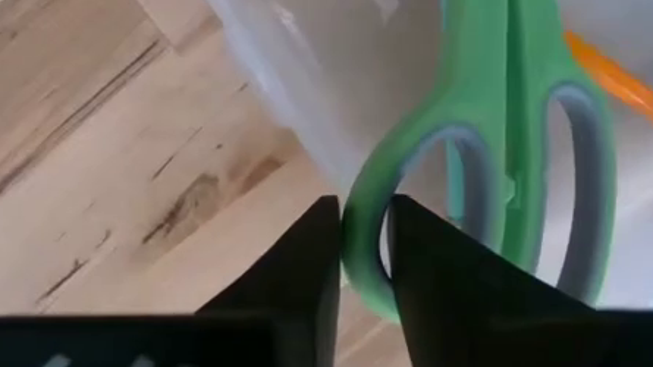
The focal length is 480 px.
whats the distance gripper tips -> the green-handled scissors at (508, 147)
36 mm

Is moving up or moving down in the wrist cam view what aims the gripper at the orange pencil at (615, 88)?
up

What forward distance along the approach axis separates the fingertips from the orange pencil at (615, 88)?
41 mm

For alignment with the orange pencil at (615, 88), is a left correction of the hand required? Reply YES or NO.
NO

